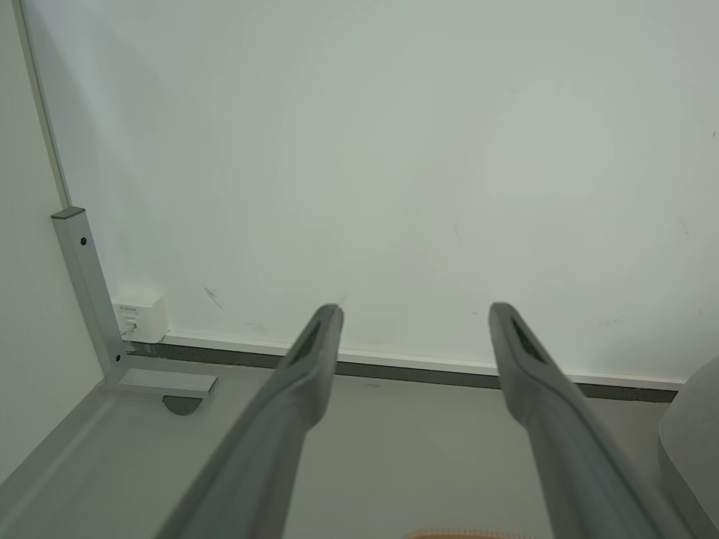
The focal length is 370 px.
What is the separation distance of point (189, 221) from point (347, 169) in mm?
315

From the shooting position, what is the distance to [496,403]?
2.564 feet

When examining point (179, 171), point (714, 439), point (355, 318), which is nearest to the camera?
point (714, 439)

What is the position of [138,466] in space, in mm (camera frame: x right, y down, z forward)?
(-371, 333, 631)

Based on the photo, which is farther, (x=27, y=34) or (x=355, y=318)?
(x=355, y=318)

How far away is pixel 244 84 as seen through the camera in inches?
24.02

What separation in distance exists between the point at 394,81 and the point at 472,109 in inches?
5.24

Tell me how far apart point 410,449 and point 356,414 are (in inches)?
5.29

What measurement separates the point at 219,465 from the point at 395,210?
628 millimetres

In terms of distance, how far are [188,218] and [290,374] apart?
2.341ft

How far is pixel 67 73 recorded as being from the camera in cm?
63.6

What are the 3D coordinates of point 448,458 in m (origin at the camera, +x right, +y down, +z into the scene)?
(0.167, 0.360, 0.657)

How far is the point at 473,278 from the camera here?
70.9 centimetres

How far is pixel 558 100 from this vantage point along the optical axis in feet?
1.829

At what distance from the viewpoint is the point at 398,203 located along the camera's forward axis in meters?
0.662

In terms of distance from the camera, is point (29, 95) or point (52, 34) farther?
point (52, 34)

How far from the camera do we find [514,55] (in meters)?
0.541

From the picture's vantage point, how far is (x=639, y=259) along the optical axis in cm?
64.8

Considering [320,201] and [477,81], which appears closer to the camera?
[477,81]

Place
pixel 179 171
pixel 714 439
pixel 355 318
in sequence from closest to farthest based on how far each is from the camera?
pixel 714 439 < pixel 179 171 < pixel 355 318

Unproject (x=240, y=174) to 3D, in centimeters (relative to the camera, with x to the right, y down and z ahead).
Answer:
(-20.6, -16.6, 67.4)

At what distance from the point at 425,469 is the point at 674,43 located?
818 millimetres

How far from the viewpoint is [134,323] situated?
774 mm
